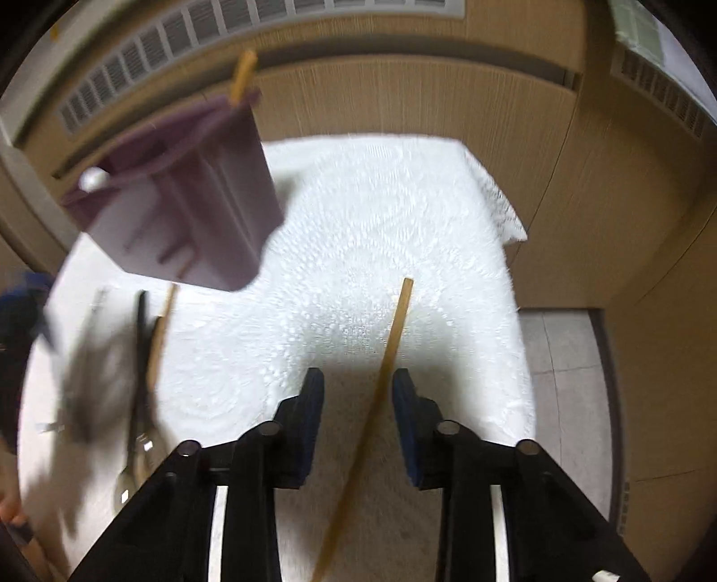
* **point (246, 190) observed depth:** 14.5 centimetres.
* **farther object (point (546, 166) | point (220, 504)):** Point (546, 166).
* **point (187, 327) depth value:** 16.3 centimetres.
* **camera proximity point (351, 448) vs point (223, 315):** Point (351, 448).
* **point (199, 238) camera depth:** 12.7 centimetres.
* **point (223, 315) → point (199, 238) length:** 5.7 centimetres.
